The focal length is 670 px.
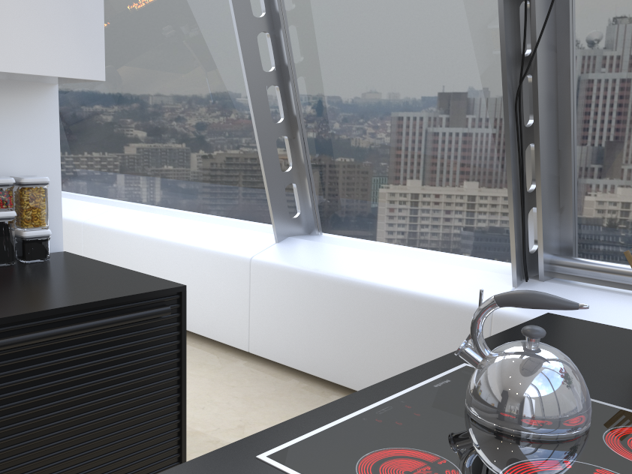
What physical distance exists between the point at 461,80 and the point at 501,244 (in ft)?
2.74

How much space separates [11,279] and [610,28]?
2414mm

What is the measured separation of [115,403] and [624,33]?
2.32 meters

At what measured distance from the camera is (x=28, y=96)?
2.52 m

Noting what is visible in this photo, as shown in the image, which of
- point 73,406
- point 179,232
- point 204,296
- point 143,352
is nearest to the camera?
point 73,406

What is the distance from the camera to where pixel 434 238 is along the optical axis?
11.9ft

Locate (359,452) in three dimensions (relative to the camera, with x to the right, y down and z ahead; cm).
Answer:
(7, 34, 105)

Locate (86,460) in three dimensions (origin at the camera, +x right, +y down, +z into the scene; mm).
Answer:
(-691, 673, 1974)

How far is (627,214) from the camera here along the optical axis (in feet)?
9.49

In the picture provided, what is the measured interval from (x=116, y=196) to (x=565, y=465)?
5211mm

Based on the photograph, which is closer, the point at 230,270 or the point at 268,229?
the point at 230,270

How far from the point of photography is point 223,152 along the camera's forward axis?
455 cm

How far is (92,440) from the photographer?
1976mm

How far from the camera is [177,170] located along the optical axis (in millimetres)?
4989

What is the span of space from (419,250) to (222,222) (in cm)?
156

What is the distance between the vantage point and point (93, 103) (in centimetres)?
542

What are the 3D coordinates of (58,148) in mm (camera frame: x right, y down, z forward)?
(-1024, -353, 2627)

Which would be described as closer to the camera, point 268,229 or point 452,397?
point 452,397

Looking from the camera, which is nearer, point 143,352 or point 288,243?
point 143,352

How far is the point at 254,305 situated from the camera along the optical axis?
3.91 meters

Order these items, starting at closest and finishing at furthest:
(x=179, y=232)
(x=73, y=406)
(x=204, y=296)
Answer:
(x=73, y=406)
(x=204, y=296)
(x=179, y=232)

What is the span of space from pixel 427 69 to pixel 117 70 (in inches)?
107

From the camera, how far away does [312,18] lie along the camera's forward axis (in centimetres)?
362
